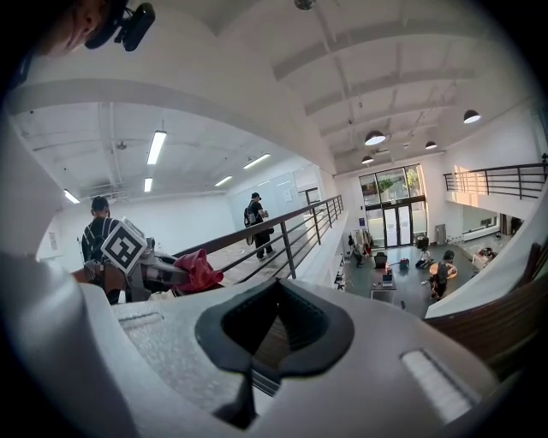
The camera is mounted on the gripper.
So how far away from us is the point at x=162, y=239 in this picture? I need it in feet.
It's roughly 13.9 ft from the lens.

So how far away from us is the point at x=341, y=280 in this picture? I need it in feet.
It's roughly 12.6 ft from the lens.

So how far away from us is the point at x=332, y=218 in this picture? I need it in feet.
It's roughly 15.1 ft from the lens.

